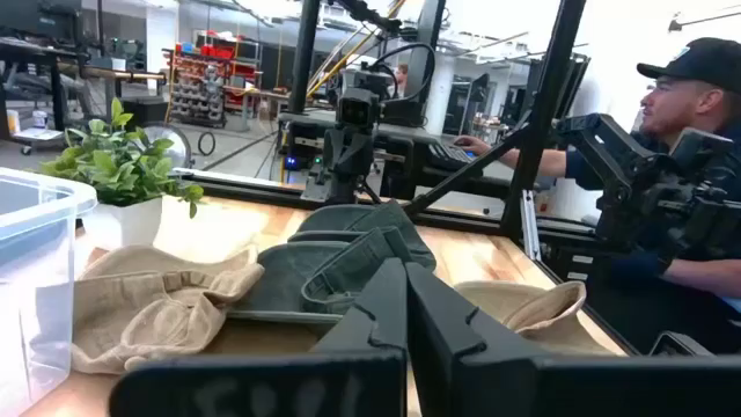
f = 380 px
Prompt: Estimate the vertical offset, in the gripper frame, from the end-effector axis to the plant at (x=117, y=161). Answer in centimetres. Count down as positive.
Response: 3.3

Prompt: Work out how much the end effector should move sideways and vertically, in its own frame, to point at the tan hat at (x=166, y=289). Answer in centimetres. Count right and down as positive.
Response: -21.5, 13.9

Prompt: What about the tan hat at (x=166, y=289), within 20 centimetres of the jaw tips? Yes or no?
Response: no

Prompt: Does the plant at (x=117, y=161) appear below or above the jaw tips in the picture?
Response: above

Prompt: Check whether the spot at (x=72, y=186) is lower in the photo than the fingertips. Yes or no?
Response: no

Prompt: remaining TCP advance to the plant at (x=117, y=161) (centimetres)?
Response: 32.2

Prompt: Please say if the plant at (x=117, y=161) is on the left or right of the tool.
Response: left

